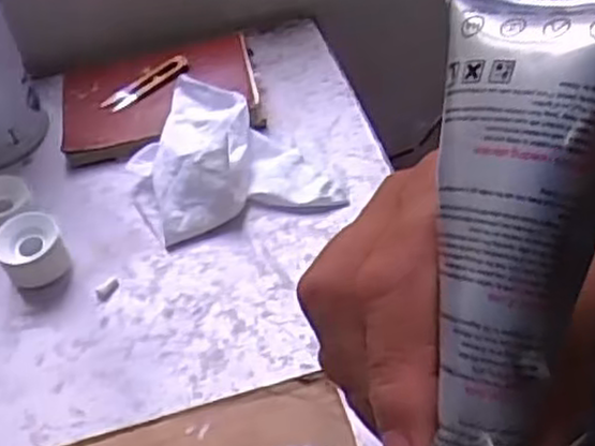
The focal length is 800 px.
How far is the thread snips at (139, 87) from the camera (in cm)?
88.8
